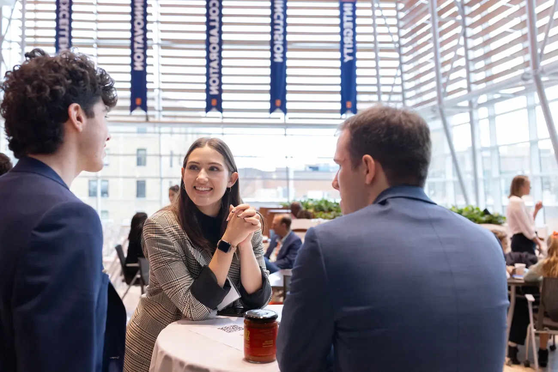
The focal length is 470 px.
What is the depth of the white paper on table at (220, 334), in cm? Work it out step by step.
Opposite edges: (190, 329), (243, 329)
Actual size: about 21.7 cm
Apparent size = 243 - 190 = 53 px
Depth = focal length * actual size / apparent size = 470 * 21.7 / 53 = 192.4 cm
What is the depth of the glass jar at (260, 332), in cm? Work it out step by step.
Opposite edges: (260, 309), (260, 363)
Actual size: about 18.6 cm
Apparent size = 363 - 309 = 54 px
Depth = focal length * actual size / apparent size = 470 * 18.6 / 54 = 161.9 cm
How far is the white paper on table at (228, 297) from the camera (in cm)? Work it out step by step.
Opposite edges: (230, 278), (218, 310)
Actual size: about 15.1 cm
Apparent size = sqrt((230 - 218)^2 + (310 - 278)^2) = 34 px
Depth = focal length * actual size / apparent size = 470 * 15.1 / 34 = 208.7 cm
